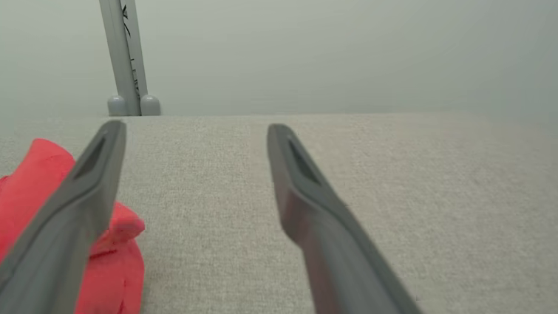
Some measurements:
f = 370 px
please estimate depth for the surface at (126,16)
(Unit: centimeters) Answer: Somewhere near 58.2 centimeters.
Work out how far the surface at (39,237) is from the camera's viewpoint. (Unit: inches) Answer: Approximately 2.4 inches.
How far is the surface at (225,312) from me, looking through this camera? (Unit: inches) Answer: It's about 8.4 inches away.
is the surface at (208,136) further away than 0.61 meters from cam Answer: No.
